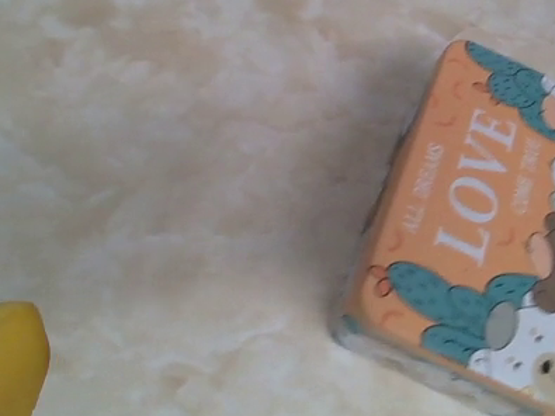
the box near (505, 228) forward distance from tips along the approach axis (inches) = 5.9
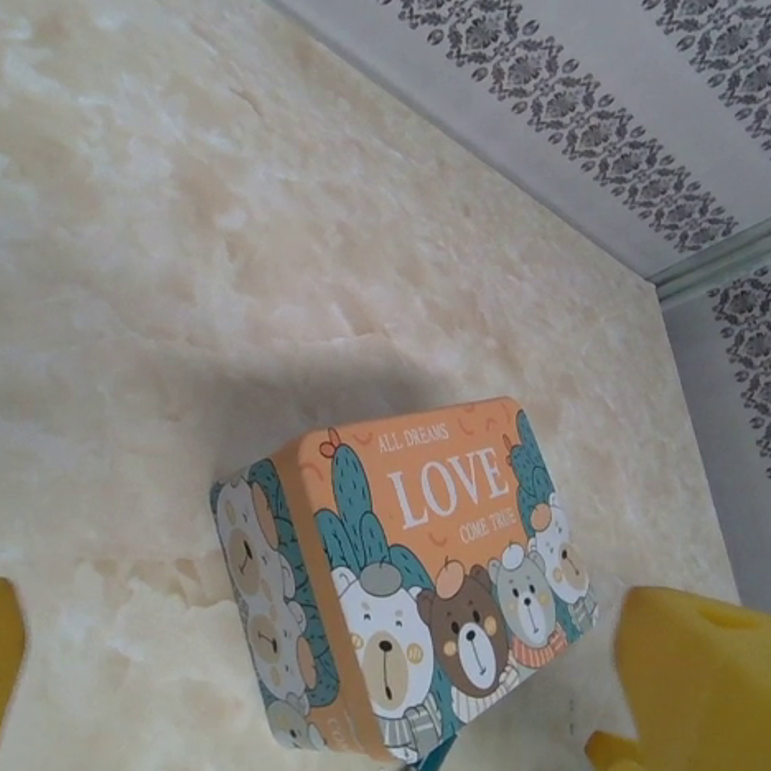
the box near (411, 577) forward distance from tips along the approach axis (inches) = 5.4
